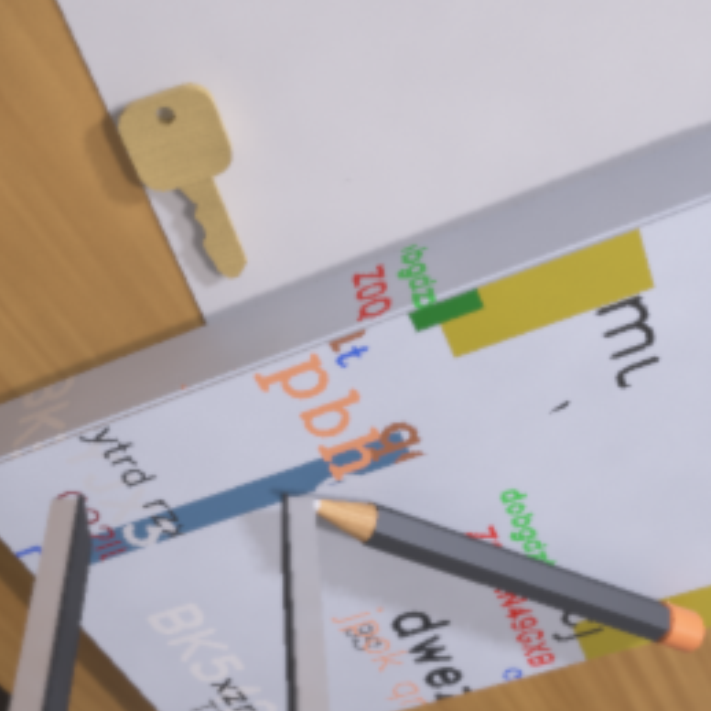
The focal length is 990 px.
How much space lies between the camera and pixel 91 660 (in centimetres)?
30.2

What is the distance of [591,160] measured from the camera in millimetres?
211

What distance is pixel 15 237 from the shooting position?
20.7 centimetres

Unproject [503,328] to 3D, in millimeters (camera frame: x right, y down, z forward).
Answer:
(30, -6, 209)

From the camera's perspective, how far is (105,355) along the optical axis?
229 mm

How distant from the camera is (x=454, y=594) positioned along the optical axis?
10.34 inches

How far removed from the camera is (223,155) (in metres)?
0.197

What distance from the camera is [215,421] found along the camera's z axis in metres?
0.217

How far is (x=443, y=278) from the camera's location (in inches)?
8.12

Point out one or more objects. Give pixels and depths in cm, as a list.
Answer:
- key (188, 160): 19.6 cm
- pencil (514, 572): 24.5 cm
- book (490, 410): 22.3 cm
